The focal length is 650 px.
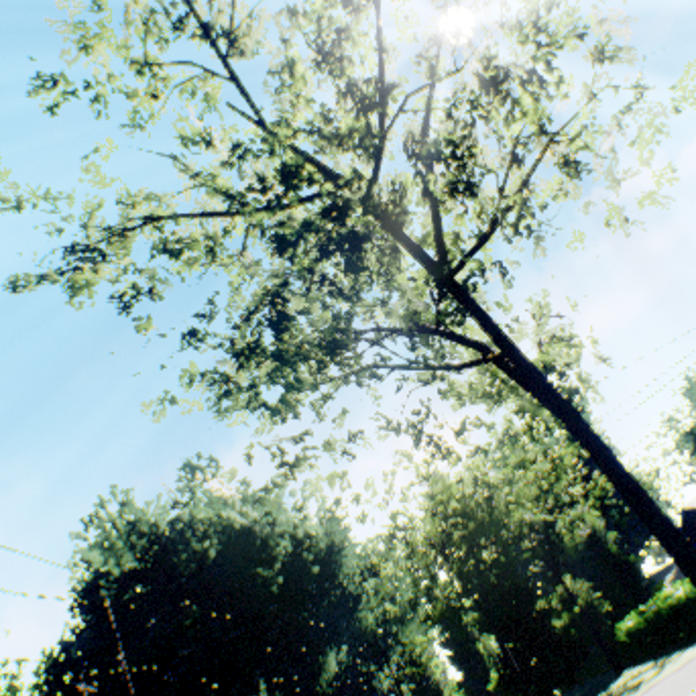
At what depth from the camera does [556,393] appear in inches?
568

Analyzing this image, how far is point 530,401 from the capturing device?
16.7 meters

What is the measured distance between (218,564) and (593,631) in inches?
1295

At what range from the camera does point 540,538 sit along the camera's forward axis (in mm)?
71410

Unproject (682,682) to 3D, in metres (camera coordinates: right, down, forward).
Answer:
(15.49, 15.14, 29.73)

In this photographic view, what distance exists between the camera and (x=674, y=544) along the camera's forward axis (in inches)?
509

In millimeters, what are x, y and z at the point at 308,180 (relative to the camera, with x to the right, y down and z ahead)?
(-813, -3891, 14679)

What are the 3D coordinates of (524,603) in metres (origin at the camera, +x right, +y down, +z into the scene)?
(15.88, 22.11, 58.00)

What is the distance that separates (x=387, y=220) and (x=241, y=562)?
170ft

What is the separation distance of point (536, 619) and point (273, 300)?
50.4 metres

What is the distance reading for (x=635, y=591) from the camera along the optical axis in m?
68.7

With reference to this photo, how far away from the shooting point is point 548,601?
185ft

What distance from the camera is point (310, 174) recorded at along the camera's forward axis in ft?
47.9

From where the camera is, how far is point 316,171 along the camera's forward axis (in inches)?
575

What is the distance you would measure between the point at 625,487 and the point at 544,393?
101 inches

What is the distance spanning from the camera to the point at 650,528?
13240mm

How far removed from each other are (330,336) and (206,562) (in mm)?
42268
